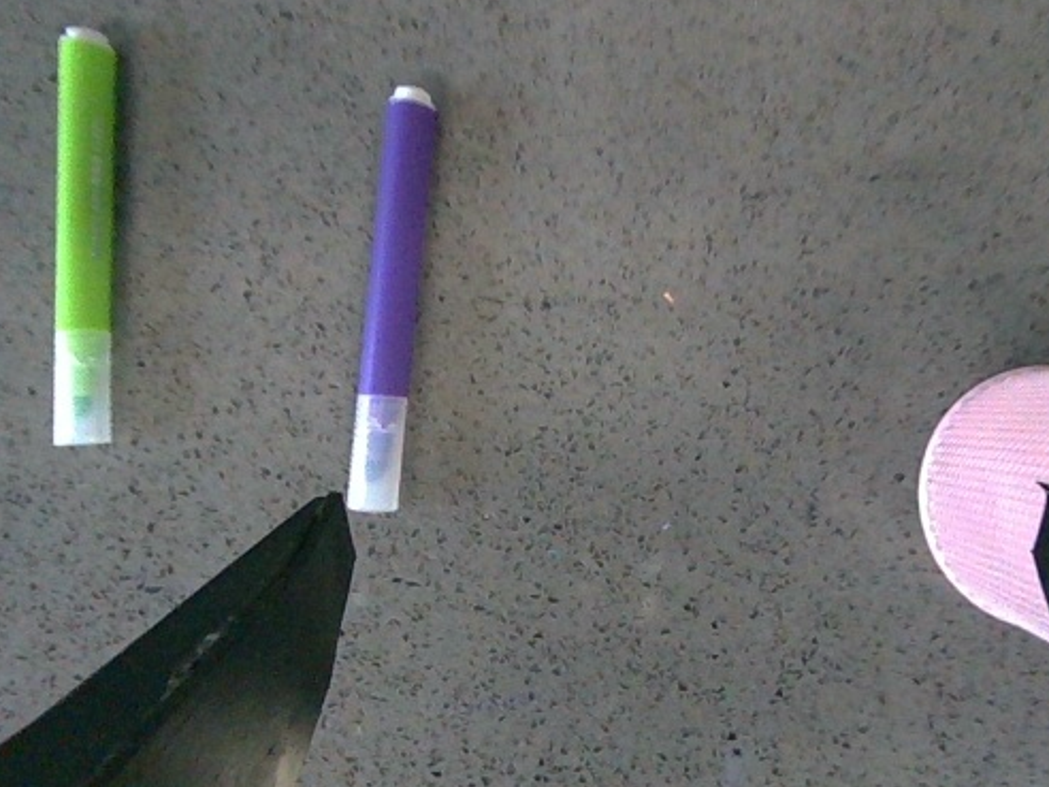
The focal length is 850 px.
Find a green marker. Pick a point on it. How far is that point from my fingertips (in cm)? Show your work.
Where the fingertips would meet: at (677, 521), depth ~ 10.2 cm
Green marker: at (84, 229), depth ~ 26.2 cm
Forward = object depth - fingertip depth = 26.2 - 10.2 = 16.0 cm
Right of the fingertips ~ -17.0 cm
Down from the fingertips ~ -5.6 cm
Straight-line distance = sqrt(forward**2 + right**2 + down**2) = sqrt(16.0**2 + (-17.0)**2 + (-5.6)**2) = 24.0 cm
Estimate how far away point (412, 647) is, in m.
0.257
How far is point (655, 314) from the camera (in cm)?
26.8
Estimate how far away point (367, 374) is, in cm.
25.9
